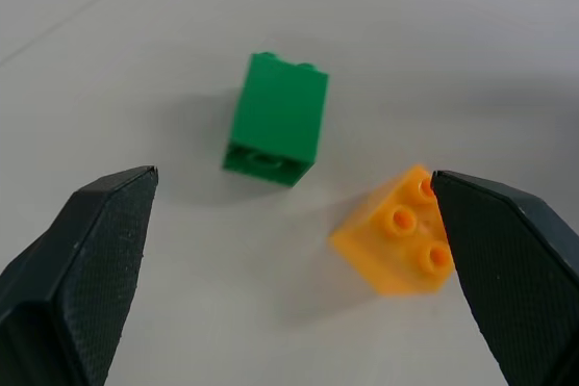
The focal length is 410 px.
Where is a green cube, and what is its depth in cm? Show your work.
Pixel: (278, 121)
Endpoints: (262, 179), (295, 63)
Span in the image = √((295 - 262)² + (179 - 63)²) = 121 px
Actual span ≈ 4.7 cm
Depth = focal length × actual span / span in the image = 410 × 4.7 / 121 = 15.9 cm
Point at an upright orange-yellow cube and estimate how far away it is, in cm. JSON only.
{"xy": [400, 233], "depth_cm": 13.1}
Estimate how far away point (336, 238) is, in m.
0.155
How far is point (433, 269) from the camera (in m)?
0.127
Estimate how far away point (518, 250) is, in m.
0.069
